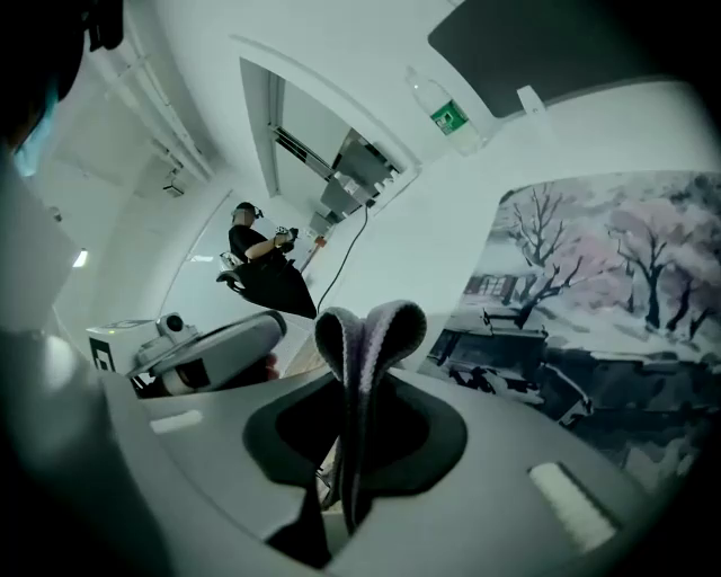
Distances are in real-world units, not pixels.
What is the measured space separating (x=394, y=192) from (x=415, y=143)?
0.225 m

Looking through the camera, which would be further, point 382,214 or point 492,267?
point 382,214

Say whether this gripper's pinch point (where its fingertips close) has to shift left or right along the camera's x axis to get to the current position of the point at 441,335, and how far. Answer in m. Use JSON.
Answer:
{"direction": "right", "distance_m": 0.076}

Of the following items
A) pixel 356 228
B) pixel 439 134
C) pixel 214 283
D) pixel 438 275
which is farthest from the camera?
pixel 214 283

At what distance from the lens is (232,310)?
7.283ft

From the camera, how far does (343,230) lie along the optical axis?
0.981 m

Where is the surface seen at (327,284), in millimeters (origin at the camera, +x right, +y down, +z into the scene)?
(-112, 7, 553)

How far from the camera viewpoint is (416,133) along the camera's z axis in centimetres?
47.1

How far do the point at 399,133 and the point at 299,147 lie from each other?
1.024 meters

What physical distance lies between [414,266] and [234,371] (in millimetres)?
225

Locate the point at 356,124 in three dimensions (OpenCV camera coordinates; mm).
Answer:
(-18, -623, 529)

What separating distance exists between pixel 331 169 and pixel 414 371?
1475 millimetres

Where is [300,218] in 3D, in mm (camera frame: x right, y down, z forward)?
(-934, -987, 2438)

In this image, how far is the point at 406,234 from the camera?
0.304m

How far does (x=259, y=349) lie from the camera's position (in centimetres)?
10.0

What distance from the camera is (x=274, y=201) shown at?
226.6 cm

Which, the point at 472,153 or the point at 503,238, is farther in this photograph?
the point at 472,153

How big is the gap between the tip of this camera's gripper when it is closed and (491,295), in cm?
12.1

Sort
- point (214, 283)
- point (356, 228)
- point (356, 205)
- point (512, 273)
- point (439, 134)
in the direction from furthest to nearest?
point (214, 283) → point (356, 205) → point (356, 228) → point (439, 134) → point (512, 273)

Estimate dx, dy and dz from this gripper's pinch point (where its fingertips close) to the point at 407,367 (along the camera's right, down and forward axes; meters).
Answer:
(0.049, 0.026, 0.038)

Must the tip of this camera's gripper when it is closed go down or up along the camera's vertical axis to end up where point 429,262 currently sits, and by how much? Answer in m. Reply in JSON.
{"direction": "up", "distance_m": 0.079}

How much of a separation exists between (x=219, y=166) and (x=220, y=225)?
0.958 metres

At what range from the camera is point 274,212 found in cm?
229.0

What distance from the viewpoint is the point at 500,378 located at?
0.266 ft

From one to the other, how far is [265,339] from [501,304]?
0.567ft

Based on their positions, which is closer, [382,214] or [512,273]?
[512,273]

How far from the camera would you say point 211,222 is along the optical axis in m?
1.959
